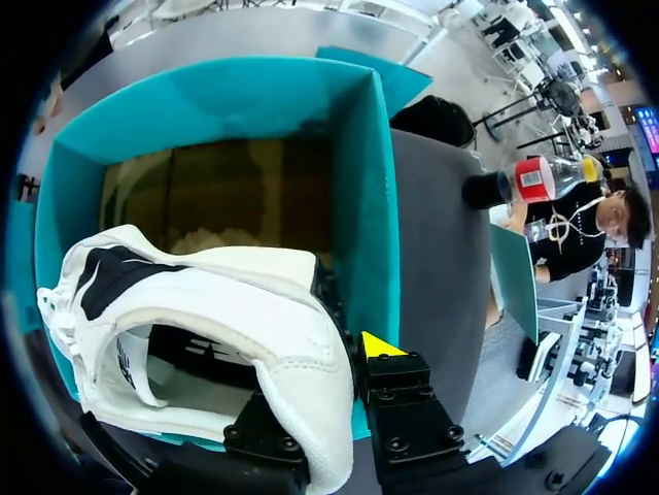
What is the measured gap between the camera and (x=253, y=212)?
231mm

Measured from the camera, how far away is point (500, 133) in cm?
155.0

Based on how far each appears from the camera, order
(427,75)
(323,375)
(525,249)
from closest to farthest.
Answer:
(323,375), (525,249), (427,75)

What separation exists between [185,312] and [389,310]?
11.5 centimetres

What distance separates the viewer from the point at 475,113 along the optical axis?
143.6cm

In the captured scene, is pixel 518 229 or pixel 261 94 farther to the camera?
pixel 518 229

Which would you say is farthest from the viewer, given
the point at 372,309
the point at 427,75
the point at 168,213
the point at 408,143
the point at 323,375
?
the point at 427,75

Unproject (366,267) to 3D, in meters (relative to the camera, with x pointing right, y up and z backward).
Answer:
(0.017, -0.011, -0.168)

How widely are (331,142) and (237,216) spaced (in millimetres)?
144

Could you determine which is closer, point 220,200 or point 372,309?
point 372,309

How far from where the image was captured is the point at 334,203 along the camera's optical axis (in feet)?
0.81

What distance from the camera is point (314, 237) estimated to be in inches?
9.92

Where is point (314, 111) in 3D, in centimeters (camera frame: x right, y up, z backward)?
(-3.0, 14.3, -18.4)

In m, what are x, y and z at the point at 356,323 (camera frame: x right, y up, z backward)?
(0.011, -0.063, -0.189)

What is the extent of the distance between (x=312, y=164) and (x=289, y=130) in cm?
5.2

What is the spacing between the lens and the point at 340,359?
3.31 inches

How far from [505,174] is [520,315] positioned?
47.8 cm

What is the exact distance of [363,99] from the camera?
0.15 metres

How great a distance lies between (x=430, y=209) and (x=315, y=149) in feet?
0.62

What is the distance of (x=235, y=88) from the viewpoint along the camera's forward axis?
0.415 feet

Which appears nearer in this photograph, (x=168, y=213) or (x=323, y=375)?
(x=323, y=375)

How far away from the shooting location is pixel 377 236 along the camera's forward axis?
0.483ft

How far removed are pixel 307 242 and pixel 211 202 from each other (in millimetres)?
126
